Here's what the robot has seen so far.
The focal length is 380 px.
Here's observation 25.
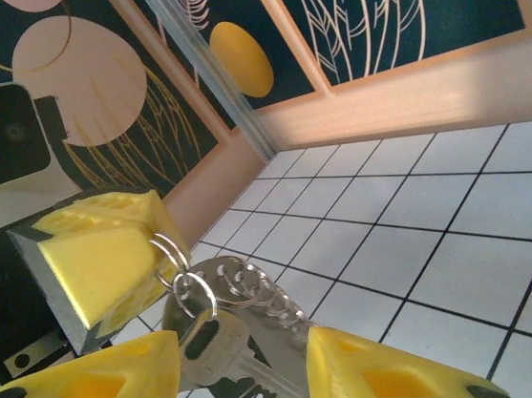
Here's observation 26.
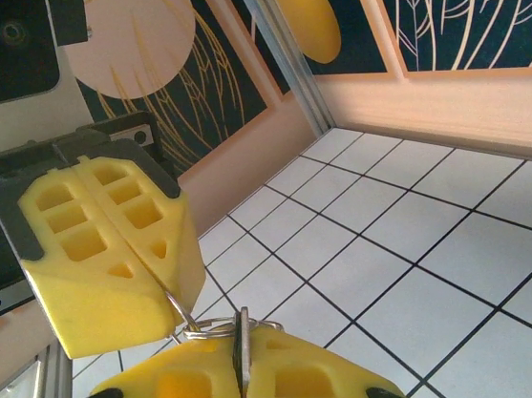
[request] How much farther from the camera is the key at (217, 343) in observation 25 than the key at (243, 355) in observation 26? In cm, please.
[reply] 5.3 cm
